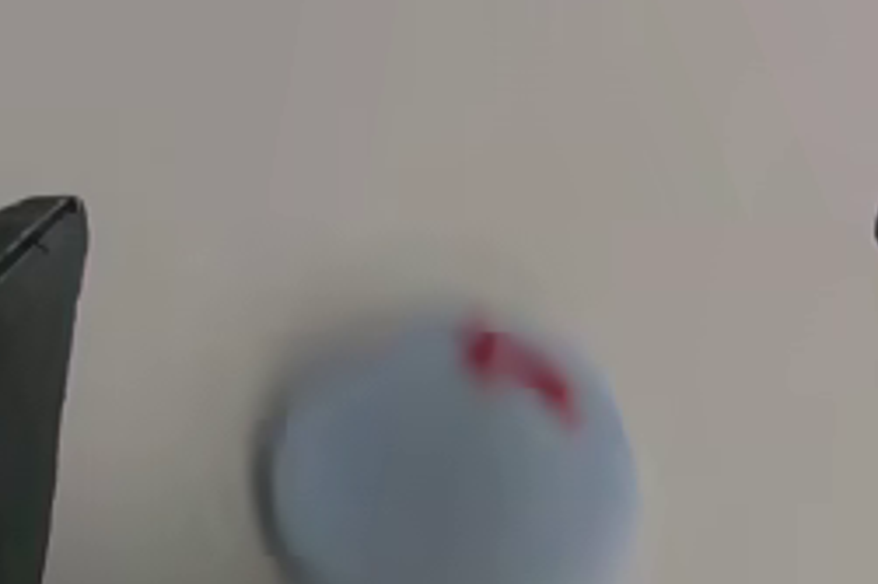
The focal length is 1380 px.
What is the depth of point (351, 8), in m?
0.23
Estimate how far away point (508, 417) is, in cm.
18.8
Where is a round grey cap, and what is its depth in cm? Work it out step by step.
Location: (449, 484)
Opposite edges: (253, 489), (634, 489)
Size in pixels = 634 - 253 = 381 px
True size ≈ 5.1 cm
Distance from the camera = focal length · true size / size in pixels = 1380 · 5.1 / 381 = 18.5 cm
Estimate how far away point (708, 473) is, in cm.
18.6
